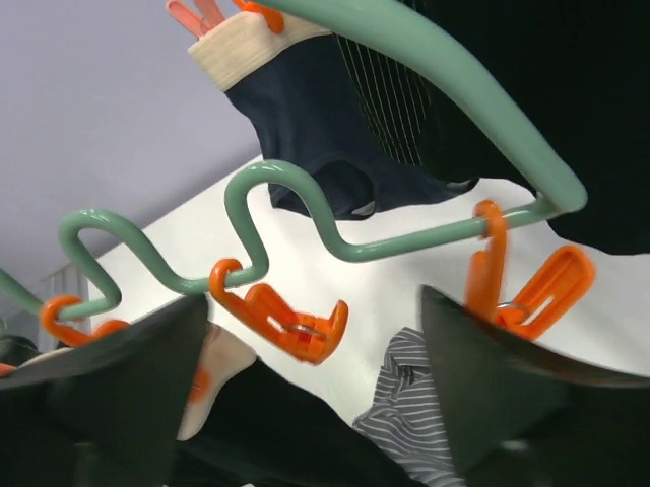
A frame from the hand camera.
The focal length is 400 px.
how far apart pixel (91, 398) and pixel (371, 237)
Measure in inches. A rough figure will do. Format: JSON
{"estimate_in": 18}
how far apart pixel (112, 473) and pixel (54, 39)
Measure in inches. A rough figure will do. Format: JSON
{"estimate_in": 24}
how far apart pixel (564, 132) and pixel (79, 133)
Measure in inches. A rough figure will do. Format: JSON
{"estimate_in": 25}
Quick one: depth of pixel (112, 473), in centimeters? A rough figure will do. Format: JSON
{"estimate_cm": 8}
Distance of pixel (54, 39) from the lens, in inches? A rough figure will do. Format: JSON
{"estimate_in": 20}
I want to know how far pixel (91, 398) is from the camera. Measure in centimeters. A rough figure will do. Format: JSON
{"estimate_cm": 8}
